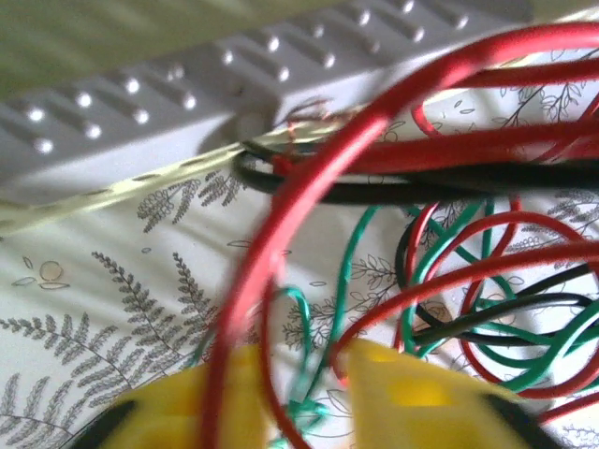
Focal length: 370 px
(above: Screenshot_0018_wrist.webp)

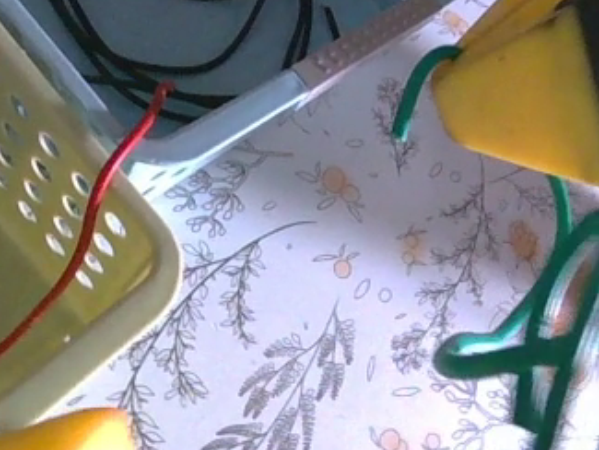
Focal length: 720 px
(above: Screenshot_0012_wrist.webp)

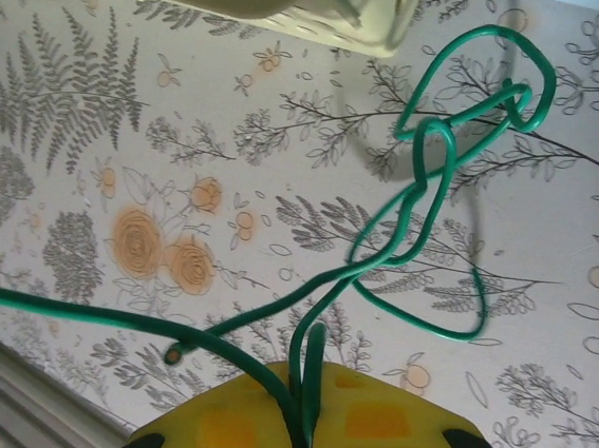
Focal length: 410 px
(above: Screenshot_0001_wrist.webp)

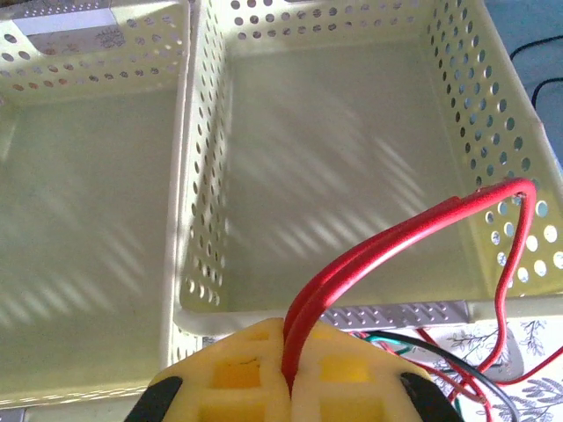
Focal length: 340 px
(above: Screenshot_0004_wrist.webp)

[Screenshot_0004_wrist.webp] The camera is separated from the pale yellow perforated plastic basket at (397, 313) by 160 millimeters.
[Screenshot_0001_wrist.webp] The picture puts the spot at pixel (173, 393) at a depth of 223 millimeters.
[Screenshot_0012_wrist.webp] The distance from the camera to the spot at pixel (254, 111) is 225 millimeters.
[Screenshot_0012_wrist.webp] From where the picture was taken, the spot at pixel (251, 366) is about 284 millimeters away.
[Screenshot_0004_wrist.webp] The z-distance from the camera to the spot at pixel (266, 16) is 316 millimeters.
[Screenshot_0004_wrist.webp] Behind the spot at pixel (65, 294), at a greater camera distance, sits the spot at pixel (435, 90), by 52 millimeters.
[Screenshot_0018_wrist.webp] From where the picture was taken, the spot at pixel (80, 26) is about 128 millimeters away.
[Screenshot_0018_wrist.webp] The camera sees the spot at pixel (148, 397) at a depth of 65 millimeters.
